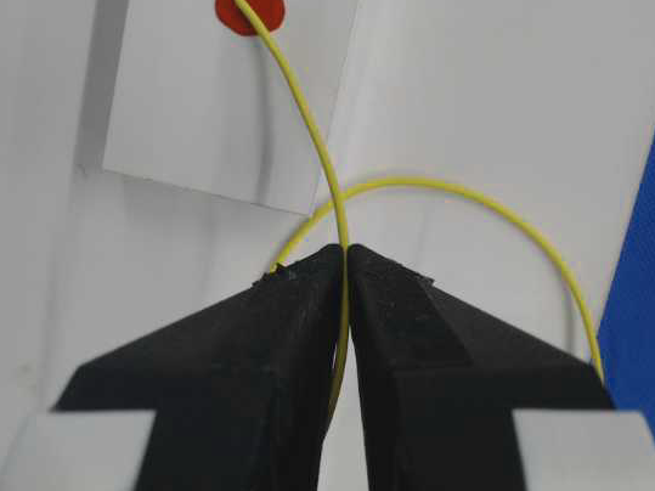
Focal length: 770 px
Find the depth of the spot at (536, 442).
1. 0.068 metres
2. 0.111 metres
1.
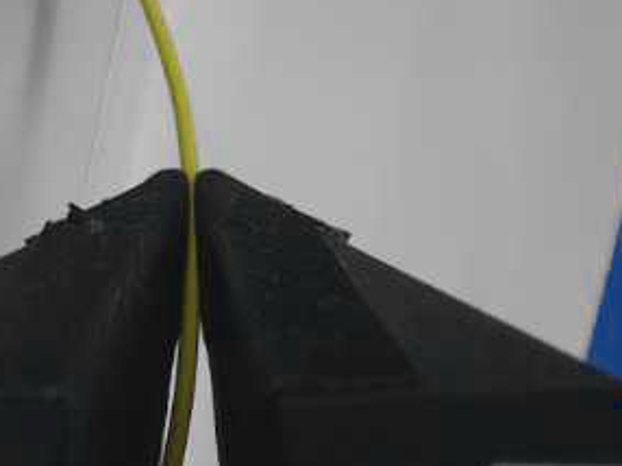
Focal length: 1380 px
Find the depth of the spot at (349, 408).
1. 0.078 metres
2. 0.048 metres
1.
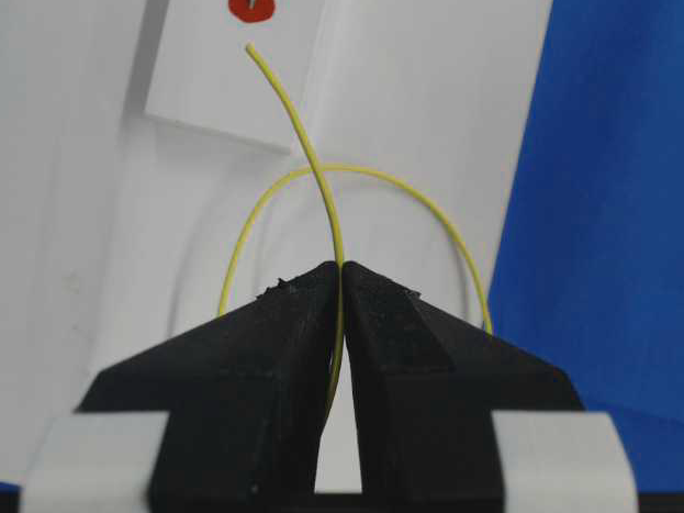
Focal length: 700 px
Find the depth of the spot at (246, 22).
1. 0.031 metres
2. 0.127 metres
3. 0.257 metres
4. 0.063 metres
3.
